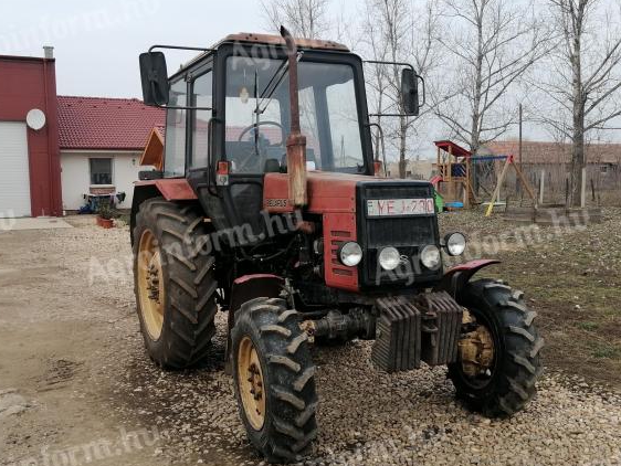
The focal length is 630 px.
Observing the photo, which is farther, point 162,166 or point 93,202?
point 93,202

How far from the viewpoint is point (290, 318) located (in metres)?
3.49

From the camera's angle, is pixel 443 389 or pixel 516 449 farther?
pixel 443 389

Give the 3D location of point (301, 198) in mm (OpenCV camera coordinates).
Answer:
(-59, -225, 4068)

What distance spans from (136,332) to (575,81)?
522 inches

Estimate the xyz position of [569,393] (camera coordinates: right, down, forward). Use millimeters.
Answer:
(1870, 1160, 4416)

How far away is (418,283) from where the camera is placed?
390 cm

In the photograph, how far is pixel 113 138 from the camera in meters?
25.4

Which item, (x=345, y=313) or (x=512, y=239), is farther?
(x=512, y=239)

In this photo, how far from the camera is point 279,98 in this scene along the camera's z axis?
463cm

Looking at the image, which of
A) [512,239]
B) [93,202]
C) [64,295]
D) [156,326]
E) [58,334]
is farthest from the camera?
[93,202]

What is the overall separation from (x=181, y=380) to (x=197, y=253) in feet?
3.50

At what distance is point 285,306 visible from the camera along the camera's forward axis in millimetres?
3687

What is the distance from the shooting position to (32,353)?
5929mm

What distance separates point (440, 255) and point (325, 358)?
1805 mm

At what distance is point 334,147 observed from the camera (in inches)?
194

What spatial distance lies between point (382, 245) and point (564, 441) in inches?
62.9

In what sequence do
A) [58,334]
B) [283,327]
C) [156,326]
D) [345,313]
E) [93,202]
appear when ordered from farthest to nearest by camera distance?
[93,202], [58,334], [156,326], [345,313], [283,327]

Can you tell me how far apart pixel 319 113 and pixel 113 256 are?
882cm

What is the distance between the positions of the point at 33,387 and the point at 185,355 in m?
1.23

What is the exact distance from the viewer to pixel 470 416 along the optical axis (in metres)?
4.03

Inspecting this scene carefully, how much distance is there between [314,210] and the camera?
4.14 m

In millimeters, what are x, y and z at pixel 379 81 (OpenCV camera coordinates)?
(2104, -4608, 19050)
